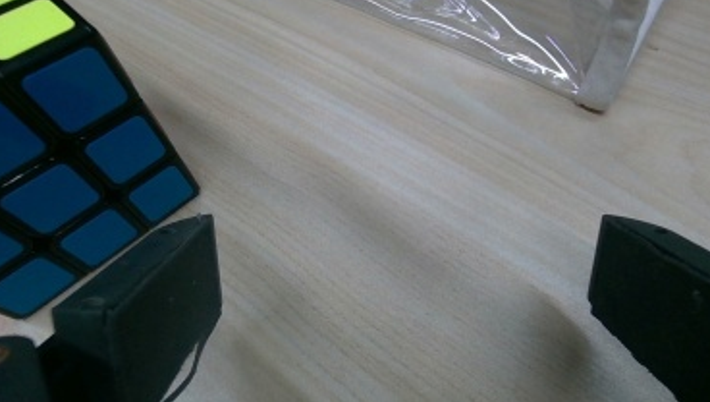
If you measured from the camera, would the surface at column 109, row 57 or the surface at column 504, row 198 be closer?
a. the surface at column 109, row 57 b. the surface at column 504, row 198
a
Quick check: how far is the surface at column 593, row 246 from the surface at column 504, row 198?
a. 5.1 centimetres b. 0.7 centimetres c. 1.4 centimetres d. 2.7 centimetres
d
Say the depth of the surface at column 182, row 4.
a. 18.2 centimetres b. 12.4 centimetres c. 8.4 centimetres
a
